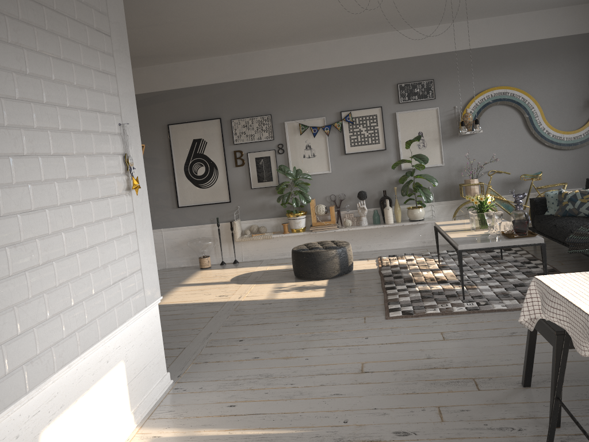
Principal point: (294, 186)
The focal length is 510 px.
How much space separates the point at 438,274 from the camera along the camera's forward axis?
542 cm

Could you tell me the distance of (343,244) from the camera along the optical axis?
604cm

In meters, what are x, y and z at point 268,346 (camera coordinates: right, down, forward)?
(-0.20, 1.24, 3.93)

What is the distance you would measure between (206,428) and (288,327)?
1.59m

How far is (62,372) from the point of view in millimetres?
2281

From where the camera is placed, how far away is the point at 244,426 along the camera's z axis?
9.06 ft

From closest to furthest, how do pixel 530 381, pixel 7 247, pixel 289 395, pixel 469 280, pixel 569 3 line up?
1. pixel 7 247
2. pixel 530 381
3. pixel 289 395
4. pixel 469 280
5. pixel 569 3

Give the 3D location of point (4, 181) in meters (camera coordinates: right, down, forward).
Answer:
(-1.16, -0.02, 2.04)

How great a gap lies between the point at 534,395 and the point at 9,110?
116 inches

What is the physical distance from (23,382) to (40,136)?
1.04 metres

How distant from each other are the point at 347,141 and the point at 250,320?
3333 mm

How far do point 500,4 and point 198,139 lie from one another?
4.38 metres

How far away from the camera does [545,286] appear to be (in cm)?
209

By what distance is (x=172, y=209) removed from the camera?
24.9ft

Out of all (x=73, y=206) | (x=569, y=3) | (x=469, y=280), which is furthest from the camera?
(x=569, y=3)

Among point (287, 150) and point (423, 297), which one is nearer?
point (423, 297)

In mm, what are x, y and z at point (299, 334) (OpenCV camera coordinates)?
(40, 1200, 4117)

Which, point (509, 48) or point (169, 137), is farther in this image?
point (169, 137)

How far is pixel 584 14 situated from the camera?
6669 mm

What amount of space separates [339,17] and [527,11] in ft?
8.82

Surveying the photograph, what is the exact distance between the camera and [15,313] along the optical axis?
2031mm

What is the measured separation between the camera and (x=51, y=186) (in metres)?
2.34

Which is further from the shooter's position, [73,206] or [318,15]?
[318,15]
